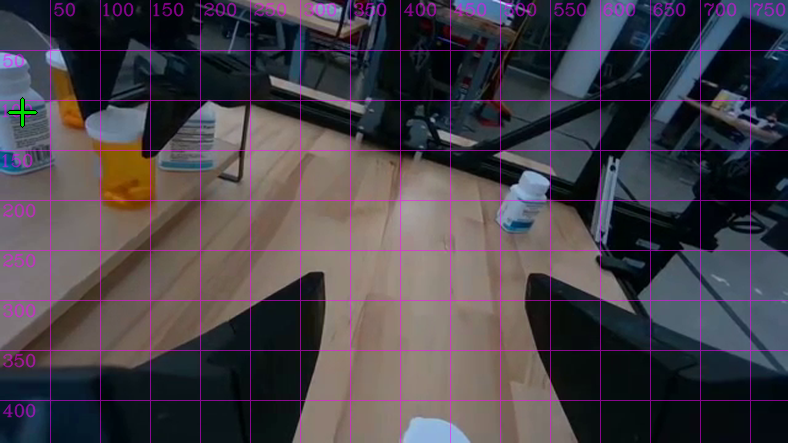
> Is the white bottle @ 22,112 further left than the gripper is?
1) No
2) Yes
2)
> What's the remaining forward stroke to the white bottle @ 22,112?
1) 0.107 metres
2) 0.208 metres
2)
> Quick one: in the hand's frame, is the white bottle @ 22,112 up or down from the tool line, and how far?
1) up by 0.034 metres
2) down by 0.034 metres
1)
